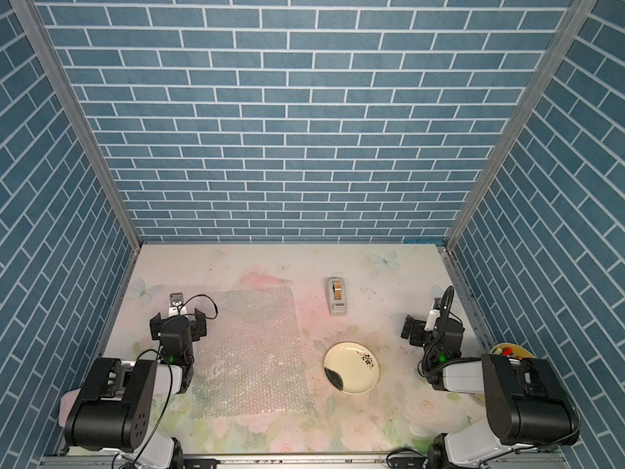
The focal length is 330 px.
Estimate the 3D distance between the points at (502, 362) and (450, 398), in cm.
42.6
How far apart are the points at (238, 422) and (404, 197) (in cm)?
87.1
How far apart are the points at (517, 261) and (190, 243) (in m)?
1.074
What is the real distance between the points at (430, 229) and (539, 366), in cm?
80.7
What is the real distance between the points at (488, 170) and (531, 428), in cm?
82.5
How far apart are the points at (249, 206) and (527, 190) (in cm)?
81.9
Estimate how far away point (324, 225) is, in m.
1.202
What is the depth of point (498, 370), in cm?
50.4
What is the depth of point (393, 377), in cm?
90.4
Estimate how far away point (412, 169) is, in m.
1.031
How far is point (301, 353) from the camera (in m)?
0.954
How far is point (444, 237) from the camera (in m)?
1.270
